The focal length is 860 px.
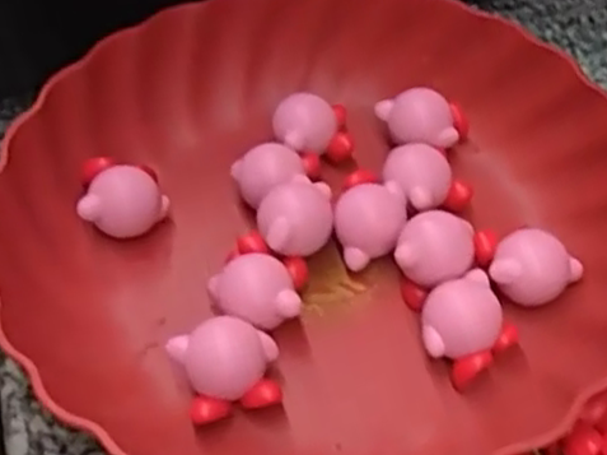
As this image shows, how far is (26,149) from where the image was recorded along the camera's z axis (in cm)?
34.2

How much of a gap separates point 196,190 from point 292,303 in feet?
0.33

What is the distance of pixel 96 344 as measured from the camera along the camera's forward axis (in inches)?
12.89

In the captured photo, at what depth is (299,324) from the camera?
1.054 feet

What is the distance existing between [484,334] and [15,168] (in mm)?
188

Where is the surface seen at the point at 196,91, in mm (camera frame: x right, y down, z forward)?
(-48, -62, 396)

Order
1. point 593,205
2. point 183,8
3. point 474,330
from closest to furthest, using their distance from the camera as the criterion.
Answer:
point 474,330 → point 593,205 → point 183,8

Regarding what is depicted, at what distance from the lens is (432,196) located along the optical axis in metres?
0.35

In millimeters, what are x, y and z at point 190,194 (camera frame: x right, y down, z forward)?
(-51, -15, 391)

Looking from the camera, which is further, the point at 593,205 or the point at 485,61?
the point at 485,61

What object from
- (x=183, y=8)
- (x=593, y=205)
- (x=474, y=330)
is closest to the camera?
(x=474, y=330)

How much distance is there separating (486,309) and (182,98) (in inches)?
6.67

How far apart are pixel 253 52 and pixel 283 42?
0.01m

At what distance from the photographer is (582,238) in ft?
1.12

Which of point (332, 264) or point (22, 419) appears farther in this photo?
point (332, 264)

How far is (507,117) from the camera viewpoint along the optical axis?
38.4 cm

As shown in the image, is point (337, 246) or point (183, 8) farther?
point (183, 8)

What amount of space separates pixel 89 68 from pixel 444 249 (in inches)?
6.47

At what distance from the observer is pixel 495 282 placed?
32.3 centimetres

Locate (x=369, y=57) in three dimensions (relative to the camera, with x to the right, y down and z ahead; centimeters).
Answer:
(3.2, -8.1, 41.1)

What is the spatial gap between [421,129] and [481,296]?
93 mm

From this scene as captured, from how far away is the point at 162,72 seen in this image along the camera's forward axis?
15.10 inches

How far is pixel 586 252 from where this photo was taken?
0.33 m
